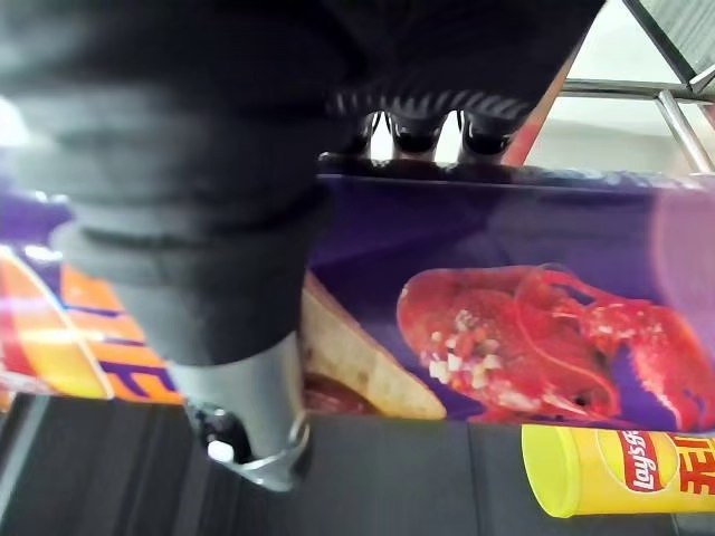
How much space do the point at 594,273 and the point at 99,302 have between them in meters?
0.12

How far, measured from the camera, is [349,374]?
0.294ft

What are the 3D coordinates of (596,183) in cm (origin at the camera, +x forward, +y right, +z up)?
(8.0, 5.9, 2.3)

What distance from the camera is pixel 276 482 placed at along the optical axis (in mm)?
83

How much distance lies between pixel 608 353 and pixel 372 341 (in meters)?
0.06

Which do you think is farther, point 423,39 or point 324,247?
point 324,247

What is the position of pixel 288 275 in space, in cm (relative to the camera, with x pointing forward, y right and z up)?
(6.1, -1.1, 0.1)

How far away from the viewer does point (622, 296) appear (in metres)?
0.08

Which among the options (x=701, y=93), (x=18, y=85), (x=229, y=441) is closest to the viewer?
(x=18, y=85)

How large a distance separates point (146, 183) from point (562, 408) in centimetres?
10.5

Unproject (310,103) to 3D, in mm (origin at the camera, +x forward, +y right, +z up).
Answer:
(48, -5, 25)

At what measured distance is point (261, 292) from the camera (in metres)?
0.06

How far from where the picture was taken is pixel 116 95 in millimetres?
39

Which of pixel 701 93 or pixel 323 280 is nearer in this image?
pixel 323 280

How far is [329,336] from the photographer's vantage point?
0.286 ft

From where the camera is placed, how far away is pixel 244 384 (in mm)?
67

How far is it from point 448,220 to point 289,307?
4.3cm

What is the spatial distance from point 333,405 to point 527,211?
70 millimetres

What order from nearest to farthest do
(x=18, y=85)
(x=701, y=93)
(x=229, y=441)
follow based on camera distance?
(x=18, y=85)
(x=229, y=441)
(x=701, y=93)

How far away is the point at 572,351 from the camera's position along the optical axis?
0.09 meters

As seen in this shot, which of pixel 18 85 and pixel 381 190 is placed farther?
pixel 381 190

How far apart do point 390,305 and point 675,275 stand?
7.0cm

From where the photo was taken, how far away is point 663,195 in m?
0.08
